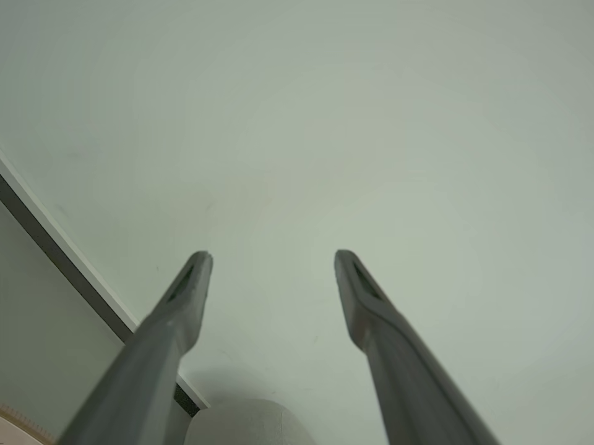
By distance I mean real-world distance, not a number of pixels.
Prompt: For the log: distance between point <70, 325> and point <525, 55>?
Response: 102.4 centimeters

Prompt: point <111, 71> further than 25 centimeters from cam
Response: yes

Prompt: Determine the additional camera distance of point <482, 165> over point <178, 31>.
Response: 15.1 centimeters

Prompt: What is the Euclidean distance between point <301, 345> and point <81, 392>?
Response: 49.9 centimeters

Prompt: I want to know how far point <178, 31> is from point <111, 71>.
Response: 13.5 centimeters

